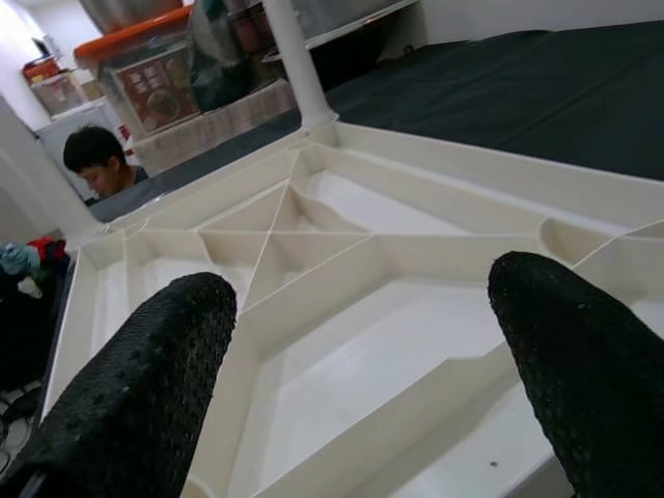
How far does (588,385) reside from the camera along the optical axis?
0.221 ft

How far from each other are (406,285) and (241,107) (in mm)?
1099

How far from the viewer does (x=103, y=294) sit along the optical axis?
0.398 meters

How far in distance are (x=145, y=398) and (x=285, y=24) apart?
1.729 feet

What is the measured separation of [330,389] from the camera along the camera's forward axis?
0.720 feet

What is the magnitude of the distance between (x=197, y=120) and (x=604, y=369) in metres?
1.270

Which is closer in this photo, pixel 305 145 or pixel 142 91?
pixel 305 145

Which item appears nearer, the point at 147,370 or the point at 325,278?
the point at 147,370

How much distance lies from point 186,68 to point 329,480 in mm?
1234

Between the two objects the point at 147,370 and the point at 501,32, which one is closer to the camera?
the point at 147,370

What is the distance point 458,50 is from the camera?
2.652 ft

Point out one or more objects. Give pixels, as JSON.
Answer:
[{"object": "person", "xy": [94, 160]}]

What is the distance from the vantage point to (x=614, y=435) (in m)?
0.062

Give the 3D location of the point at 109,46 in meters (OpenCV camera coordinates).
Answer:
(-0.583, -0.517, 1.081)

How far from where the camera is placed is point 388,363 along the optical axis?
0.221 meters

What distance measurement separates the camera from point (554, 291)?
0.077 metres

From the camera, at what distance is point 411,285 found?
10.52 inches

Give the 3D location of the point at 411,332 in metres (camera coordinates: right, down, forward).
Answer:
(0.042, 0.047, 0.234)
